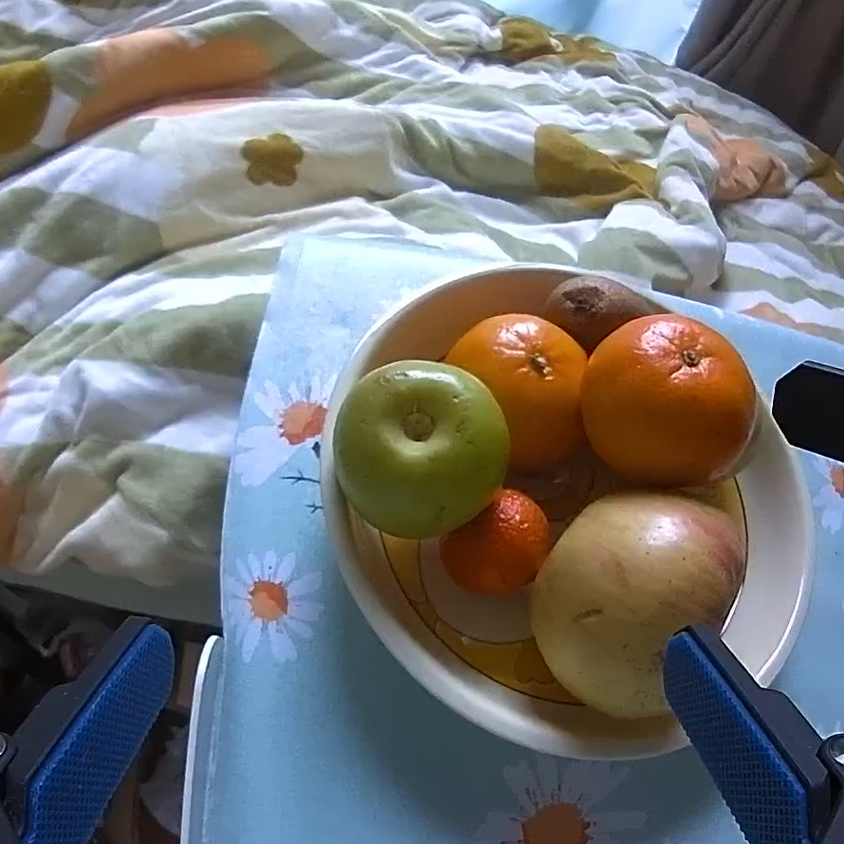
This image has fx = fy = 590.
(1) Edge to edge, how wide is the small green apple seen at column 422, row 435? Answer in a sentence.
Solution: The real-world width of the small green apple seen at column 422, row 435 is close to 0.050 m.
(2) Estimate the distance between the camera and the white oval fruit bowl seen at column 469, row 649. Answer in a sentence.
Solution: Measured from the camera, the white oval fruit bowl seen at column 469, row 649 is 0.190 m away.
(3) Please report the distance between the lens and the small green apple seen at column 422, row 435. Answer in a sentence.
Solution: Seen from the camera, the small green apple seen at column 422, row 435 lies at a depth of 0.158 m.
